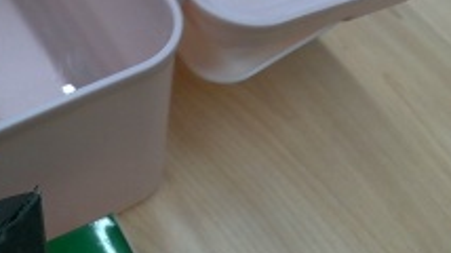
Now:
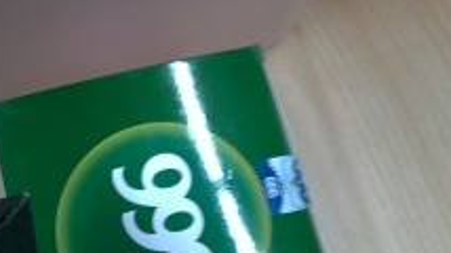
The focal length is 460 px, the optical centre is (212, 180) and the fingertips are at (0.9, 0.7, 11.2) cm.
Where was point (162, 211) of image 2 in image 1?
out of view
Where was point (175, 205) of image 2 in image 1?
out of view
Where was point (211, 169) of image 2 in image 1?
out of view
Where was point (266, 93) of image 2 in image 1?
[125, 246]
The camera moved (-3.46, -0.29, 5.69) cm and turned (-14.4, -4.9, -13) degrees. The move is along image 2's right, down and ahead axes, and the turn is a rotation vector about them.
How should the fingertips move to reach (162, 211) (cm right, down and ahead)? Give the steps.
Same point in image 1: out of view, so can't triangulate
Estimated depth ≈ 11.9 cm
Right of the camera = (x − centre x) × depth / focal length = (162 − 212) × 11.9 / 460 = -1.3 cm
Down from the camera = (y − centre y) × depth / focal length = (211 − 180) × 11.9 / 460 = 0.8 cm
From the fingertips = (right, down, depth) − fingertips = (-1.3, 0.8, 11.9) − (0.9, 0.7, 11.2) = (-2.2, 0.1, 0.7) cm
Would closing now pinch that exact spot? maybe
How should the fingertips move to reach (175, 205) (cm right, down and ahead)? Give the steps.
Same point in image 1: out of view, so can't triangulate
Estimated depth ≈ 11.9 cm
Right of the camera = (x − centre x) × depth / focal length = (175 − 212) × 11.9 / 460 = -1.0 cm
Down from the camera = (y − centre y) × depth / focal length = (205 − 180) × 11.9 / 460 = 0.6 cm
From the fingertips = (right, down, depth) − fingertips = (-1.0, 0.6, 11.9) − (0.9, 0.7, 11.2) = (-1.9, -0.1, 0.7) cm
Would closing now pinch that exact spot? maybe
